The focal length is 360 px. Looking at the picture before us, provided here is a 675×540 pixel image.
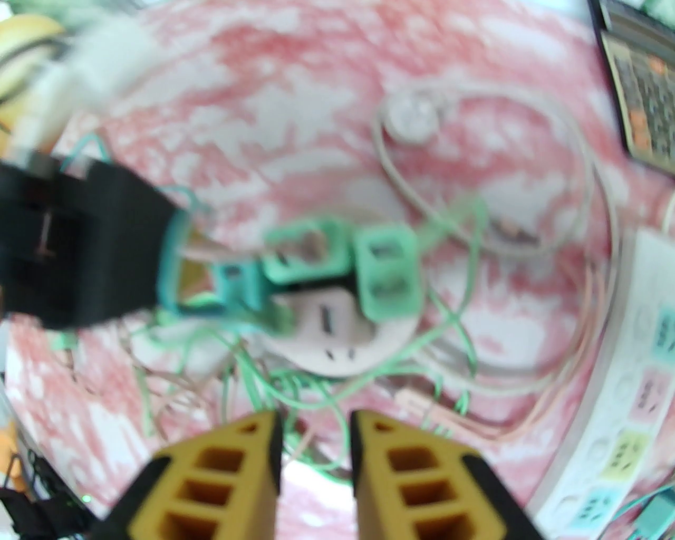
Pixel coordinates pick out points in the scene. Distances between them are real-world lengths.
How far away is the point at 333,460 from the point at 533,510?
15.0 centimetres

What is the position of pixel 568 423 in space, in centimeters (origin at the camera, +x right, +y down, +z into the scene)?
(16.9, 11.1, 16.4)

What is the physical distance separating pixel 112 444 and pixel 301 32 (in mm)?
453

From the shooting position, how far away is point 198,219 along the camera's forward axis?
0.279 metres

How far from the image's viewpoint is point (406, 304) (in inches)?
5.68

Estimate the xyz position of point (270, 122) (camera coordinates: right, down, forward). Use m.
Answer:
(-0.038, -0.111, 0.276)

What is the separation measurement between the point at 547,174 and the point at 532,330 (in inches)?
4.25

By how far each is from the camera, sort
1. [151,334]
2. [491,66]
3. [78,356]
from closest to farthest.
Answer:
1. [491,66]
2. [151,334]
3. [78,356]

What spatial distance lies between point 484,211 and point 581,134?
113mm

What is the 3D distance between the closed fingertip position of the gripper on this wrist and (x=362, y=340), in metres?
0.079

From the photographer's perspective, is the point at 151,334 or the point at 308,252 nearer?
the point at 308,252

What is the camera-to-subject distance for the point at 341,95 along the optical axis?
0.856ft

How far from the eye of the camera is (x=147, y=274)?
118 mm

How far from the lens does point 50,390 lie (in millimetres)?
317

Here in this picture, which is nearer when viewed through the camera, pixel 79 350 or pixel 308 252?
pixel 308 252

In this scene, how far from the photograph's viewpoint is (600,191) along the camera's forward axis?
7.24 inches

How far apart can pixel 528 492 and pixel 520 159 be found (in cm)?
23.6

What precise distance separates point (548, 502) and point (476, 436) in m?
0.076

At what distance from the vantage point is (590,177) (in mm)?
188

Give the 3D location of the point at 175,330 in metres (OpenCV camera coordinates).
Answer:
(-0.114, 0.061, 0.266)

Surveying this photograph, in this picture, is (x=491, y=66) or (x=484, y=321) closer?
(x=484, y=321)

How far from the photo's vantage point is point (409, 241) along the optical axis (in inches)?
5.93

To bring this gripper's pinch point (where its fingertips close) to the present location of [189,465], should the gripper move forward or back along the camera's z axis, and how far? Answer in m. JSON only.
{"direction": "back", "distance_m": 0.031}

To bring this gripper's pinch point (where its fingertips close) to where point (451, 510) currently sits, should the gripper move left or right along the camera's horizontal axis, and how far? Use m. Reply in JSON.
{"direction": "right", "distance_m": 0.021}

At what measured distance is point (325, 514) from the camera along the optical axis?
0.202 metres

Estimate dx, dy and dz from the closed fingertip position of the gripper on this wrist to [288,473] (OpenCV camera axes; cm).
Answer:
(-2.2, 10.7, 12.7)

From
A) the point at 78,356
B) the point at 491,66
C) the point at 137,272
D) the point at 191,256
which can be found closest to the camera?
the point at 137,272
